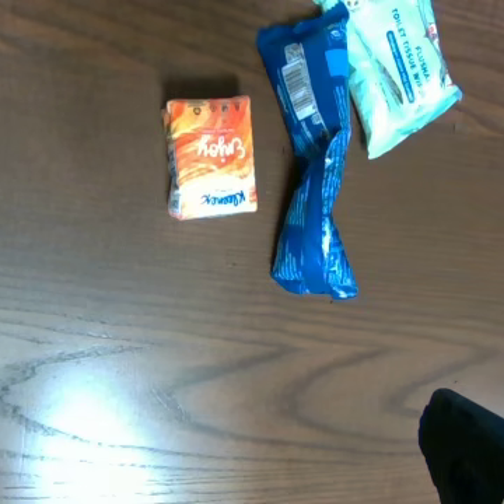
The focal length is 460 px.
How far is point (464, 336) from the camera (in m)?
0.390
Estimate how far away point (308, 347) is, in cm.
35.2
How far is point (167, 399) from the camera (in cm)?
32.7
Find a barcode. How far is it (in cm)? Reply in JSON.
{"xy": [297, 79], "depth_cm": 29.1}
